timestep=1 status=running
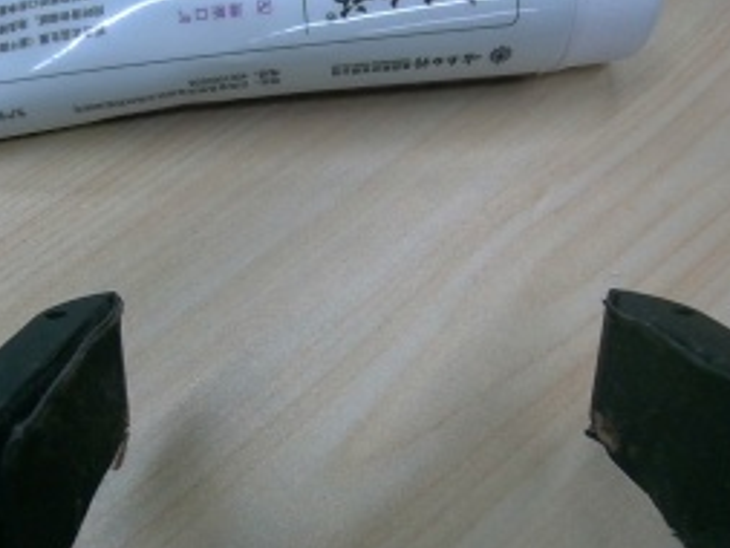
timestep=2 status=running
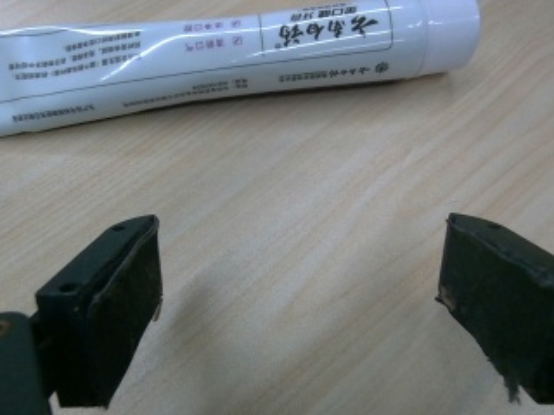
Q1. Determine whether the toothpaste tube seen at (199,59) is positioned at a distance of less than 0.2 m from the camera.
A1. Yes

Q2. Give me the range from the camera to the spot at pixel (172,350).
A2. In this image, the depth of the spot at pixel (172,350) is roughly 0.107 m.

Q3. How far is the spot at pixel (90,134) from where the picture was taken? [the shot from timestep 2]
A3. The z-distance from the camera to the spot at pixel (90,134) is 0.145 m.

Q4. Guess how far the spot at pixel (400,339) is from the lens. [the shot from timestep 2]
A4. The z-distance from the camera to the spot at pixel (400,339) is 0.107 m.

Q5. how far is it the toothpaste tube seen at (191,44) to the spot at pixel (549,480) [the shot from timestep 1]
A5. The spot at pixel (549,480) lies at a distance from the toothpaste tube seen at (191,44) of about 0.112 m.

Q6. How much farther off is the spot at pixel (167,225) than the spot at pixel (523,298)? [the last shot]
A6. The extra depth of the spot at pixel (167,225) over the spot at pixel (523,298) is 0.062 m.

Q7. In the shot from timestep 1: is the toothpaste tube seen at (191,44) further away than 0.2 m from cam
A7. No

